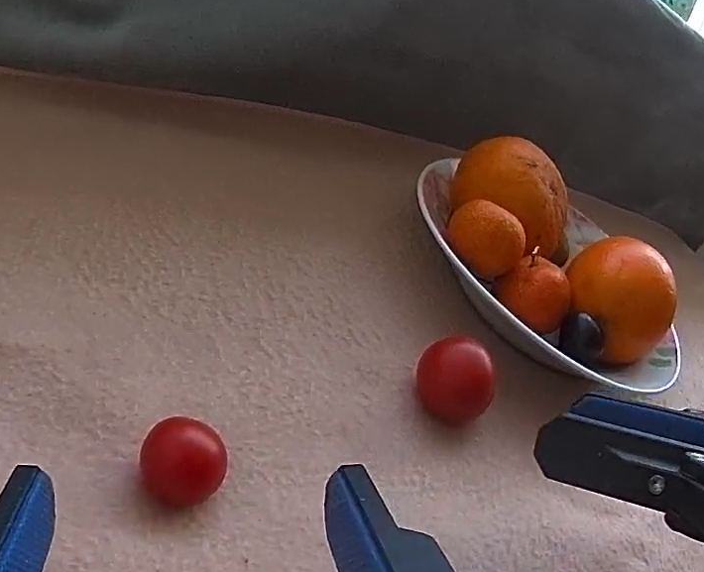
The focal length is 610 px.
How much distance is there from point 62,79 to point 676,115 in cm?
47.0

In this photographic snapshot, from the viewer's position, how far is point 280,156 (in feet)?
1.092

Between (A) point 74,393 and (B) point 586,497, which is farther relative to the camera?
(B) point 586,497

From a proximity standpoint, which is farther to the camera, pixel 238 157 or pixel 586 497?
pixel 238 157

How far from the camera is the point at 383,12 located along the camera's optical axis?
31.4 cm

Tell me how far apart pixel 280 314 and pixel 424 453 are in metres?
0.078

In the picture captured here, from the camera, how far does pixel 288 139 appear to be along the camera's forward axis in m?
0.345

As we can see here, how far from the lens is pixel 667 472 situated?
0.458 feet

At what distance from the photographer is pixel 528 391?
274 mm

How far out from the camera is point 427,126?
38.7 cm

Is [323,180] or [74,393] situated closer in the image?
[74,393]

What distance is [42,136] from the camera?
25.9cm

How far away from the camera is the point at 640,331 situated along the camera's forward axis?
28.3 centimetres

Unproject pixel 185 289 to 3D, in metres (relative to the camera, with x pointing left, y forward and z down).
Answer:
(0.063, 0.225, 0.001)

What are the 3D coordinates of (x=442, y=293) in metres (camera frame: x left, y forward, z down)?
(-0.045, 0.299, 0.004)

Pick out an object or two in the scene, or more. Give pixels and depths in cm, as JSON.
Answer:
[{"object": "bigger tomato", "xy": [456, 379], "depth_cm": 22.7}, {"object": "smaller tomato", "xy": [182, 461], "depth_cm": 15.5}]

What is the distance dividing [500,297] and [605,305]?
0.055m

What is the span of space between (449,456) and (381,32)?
226 mm
